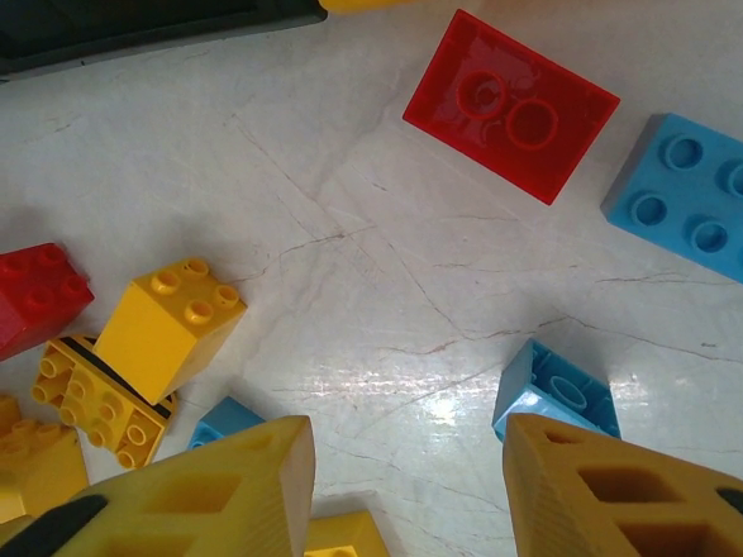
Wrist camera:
- If a text caption were centered exactly between the blue brick at (229, 418) and the blue lego at (713, 199), on which side of the caption would the blue lego at (713, 199) be: right or left?
- Right.
- If pixel rows were numbered from the bottom of the photo upward, which of the blue brick at (229, 418) or the blue lego at (713, 199) would sit on a higher-numbered row?
- The blue lego.
- If a vertical line swept across the image from left to right, which would it hit last: the blue brick at (229, 418) or the blue lego at (713, 199)?
- The blue lego.
